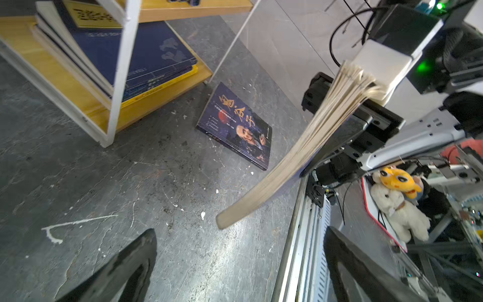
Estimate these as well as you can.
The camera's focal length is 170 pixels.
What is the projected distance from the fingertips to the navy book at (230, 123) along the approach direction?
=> 34.9 centimetres ahead.
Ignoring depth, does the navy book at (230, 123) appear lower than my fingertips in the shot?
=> No.
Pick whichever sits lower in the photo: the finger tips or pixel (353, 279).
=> In the photo, pixel (353, 279) appears lower than the finger tips.
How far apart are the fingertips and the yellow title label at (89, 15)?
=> The yellow title label at (89, 15) is 33.5 centimetres away.
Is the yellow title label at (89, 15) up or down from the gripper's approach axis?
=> For pointing at the yellow title label at (89, 15), the required vertical shift in the gripper's frame is up.
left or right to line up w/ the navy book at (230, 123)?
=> Left, no doubt.
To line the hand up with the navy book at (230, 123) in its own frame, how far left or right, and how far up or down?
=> The sideways and vertical offset from the gripper's axis to the navy book at (230, 123) is 2.2 centimetres left and 6.3 centimetres down.
